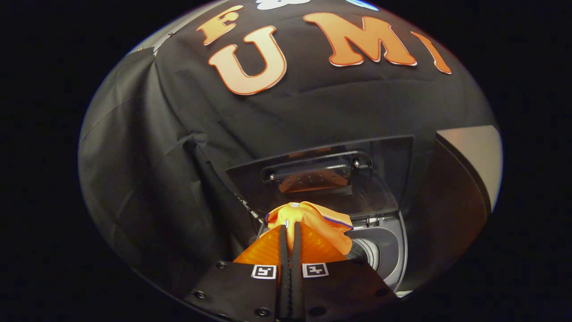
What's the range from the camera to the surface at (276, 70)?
16.2 inches.
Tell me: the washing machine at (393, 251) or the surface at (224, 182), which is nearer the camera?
The washing machine at (393, 251).
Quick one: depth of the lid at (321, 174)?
9.3 inches.
